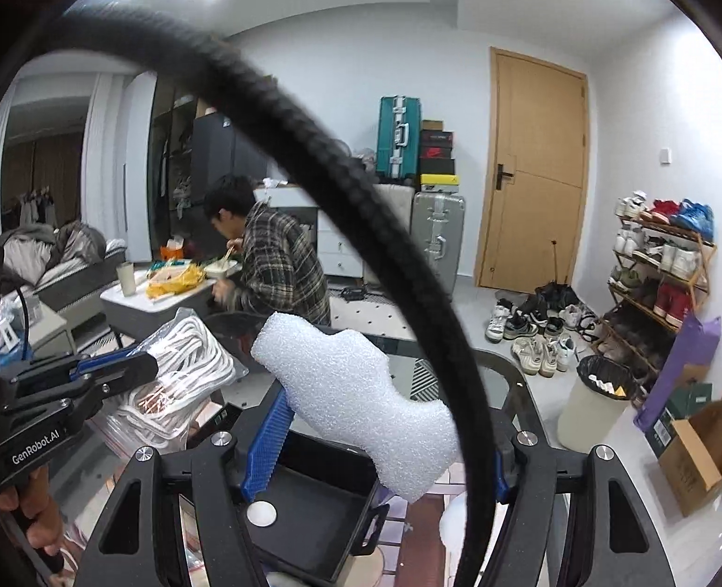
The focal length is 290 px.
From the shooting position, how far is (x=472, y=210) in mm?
2137

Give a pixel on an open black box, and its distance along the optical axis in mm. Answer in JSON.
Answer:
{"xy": [313, 524], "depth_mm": 206}

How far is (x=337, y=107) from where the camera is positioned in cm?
206.2

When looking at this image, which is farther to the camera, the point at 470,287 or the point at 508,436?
the point at 470,287

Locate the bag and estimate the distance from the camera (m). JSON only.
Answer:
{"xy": [183, 361], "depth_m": 0.160}

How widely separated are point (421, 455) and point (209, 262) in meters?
1.364

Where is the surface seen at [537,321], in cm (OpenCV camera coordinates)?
(107.7, 15.9, 150.5)

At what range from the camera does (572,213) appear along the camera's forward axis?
6.191 feet

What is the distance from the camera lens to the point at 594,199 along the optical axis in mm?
1739

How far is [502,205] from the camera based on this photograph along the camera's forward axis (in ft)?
6.729

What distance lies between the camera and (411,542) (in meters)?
0.188

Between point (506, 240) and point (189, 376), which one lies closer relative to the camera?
point (189, 376)

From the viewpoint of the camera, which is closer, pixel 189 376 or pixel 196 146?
pixel 189 376

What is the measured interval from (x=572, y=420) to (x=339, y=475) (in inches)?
35.27

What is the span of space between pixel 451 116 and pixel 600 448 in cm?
244.8

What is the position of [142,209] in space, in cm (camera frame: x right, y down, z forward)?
(-237.0, -94.6, 234.1)

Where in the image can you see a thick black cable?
(360, 185)

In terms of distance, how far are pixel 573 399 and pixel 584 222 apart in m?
1.946

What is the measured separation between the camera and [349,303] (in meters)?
1.842

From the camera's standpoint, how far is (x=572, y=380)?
107.0cm
